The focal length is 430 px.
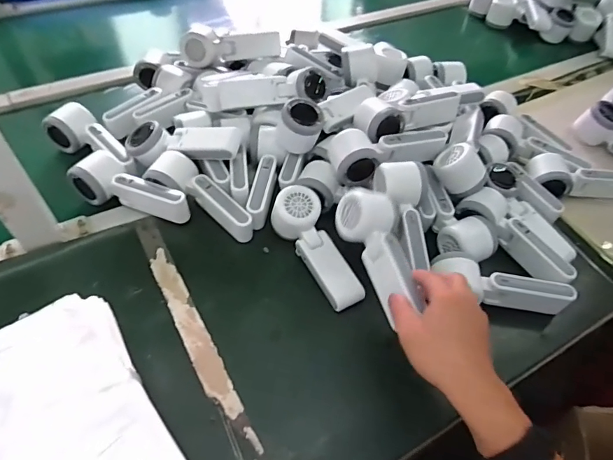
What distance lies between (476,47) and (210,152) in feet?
2.76

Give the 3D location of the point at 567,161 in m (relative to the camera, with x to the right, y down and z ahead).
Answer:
(0.389, -0.101, 0.630)

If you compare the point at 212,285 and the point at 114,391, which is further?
the point at 212,285

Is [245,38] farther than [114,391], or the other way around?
[245,38]

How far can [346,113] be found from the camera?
1.994 ft

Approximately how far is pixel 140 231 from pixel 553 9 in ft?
3.15

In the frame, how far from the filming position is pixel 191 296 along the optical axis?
19.81 inches

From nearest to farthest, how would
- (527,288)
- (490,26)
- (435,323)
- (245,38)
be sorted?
(435,323) < (527,288) < (245,38) < (490,26)

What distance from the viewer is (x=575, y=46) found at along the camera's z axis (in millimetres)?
970

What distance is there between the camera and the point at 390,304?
435 millimetres

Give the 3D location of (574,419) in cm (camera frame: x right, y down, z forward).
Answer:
(37.6, 26.5, 58.0)

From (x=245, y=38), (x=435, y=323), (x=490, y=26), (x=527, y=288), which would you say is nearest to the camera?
(x=435, y=323)

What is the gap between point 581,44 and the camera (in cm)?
95.6

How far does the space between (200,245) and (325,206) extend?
0.564 ft

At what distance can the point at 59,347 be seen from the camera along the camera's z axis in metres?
0.39

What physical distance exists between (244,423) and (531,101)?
2.496 ft

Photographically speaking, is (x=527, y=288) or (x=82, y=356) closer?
(x=82, y=356)

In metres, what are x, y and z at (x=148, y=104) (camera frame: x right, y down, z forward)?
(-0.244, -0.193, 0.675)

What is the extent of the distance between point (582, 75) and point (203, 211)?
2.623 feet

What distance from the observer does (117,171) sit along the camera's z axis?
22.64 inches

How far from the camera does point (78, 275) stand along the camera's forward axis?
1.671ft

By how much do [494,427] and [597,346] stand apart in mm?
865

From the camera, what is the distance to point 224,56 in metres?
0.74
